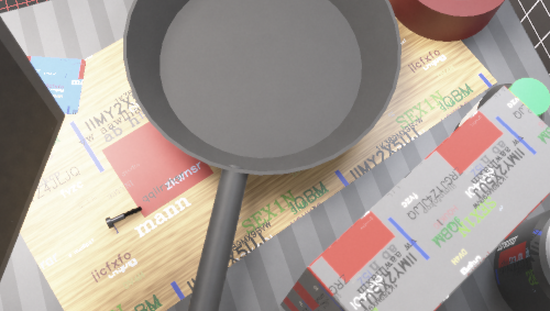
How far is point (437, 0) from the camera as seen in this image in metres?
0.58

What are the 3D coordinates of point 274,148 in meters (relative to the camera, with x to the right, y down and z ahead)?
(-0.001, -0.006, 0.576)

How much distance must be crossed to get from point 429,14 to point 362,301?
333mm

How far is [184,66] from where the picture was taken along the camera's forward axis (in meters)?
0.59

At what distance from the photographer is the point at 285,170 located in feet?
1.73

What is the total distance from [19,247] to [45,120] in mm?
160

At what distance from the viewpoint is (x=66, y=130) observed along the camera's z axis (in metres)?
0.57

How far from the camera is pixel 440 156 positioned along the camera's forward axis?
1.193 ft

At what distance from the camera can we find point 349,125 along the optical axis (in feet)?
1.88

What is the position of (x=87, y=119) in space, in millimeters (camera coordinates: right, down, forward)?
(-166, -32, 578)

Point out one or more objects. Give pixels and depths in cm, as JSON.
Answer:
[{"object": "box", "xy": [429, 232], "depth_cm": 35.1}, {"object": "pan", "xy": [256, 74], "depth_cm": 59.7}]

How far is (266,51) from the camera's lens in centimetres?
60.5

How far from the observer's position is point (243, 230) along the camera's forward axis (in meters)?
0.56
